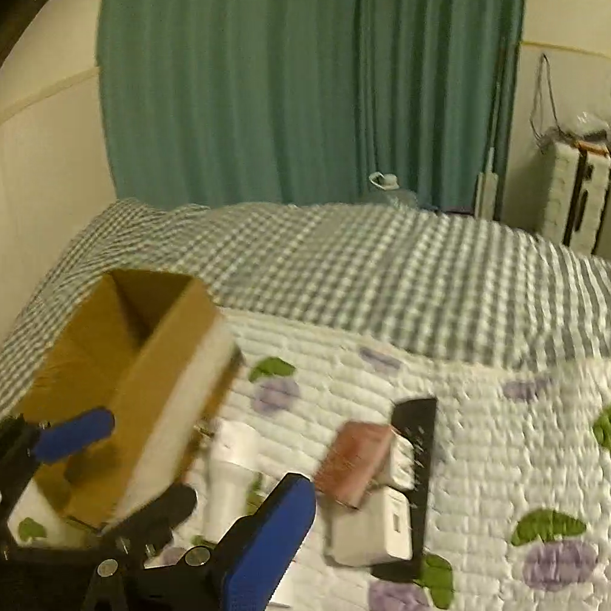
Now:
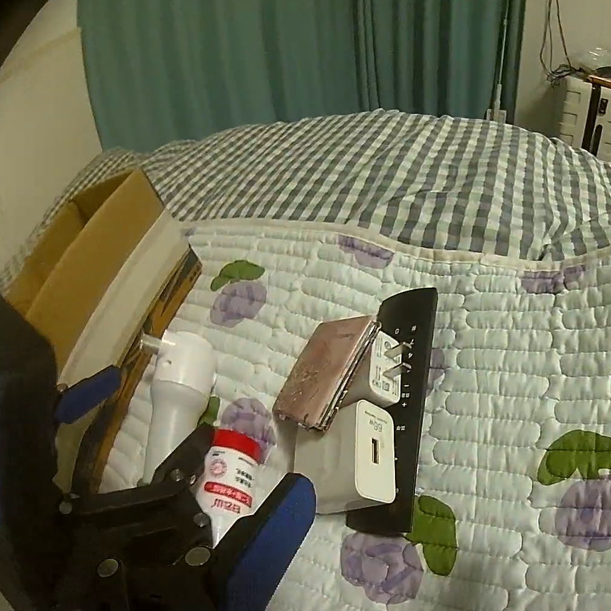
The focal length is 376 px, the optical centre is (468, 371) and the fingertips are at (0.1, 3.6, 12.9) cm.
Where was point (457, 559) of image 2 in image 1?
[454, 597]
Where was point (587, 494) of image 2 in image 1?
[546, 553]
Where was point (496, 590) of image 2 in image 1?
out of view
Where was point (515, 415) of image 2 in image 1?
[495, 496]
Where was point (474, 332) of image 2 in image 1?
[465, 431]
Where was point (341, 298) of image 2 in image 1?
[361, 399]
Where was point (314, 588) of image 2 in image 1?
out of view
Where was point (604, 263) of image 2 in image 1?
[566, 376]
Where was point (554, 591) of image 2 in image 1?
out of view
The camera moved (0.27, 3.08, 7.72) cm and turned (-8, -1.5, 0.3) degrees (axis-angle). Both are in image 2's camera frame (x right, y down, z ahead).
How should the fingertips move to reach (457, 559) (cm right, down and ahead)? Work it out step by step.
Same point in image 1: (454, 597)
Lens distortion: too large to triangulate
Depth ≈ 16.9 cm
Right of the camera ≈ -0.6 cm
Down from the camera ≈ 9.3 cm
From the fingertips = (right, down, depth) - fingertips = (-0.6, 9.3, 16.9) - (0.1, 3.6, 12.9) = (-0.7, 5.7, 4.0) cm
Is that point where the fingertips would close? no
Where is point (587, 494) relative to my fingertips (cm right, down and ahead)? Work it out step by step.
Same point in image 1: (546, 553)
Lens distortion: large, but it has little effect on this depth
With the camera's turn undone = (546, 553) rotated by (8, 1.5, -0.3) degrees = (553, 492)
Disparity in x = 553 - 587 = -34 px
Pixels from centre = 553 - 468 = 85 px
Depth = (focal length × move right - pixels from centre × move ahead) / disparity = (376 × 0.27 - 85 × 7.72) / (-34) = (101.52 - 656.2) / (-34) = -554.68 / (-34) = 16.3 cm
Right of the camera ≈ 5.6 cm
Down from the camera ≈ 5.8 cm
From the fingertips = (right, down, depth) - fingertips = (5.6, 5.8, 16.3) - (0.1, 3.6, 12.9) = (5.5, 2.2, 3.4) cm
Is that point where the fingertips would close? no
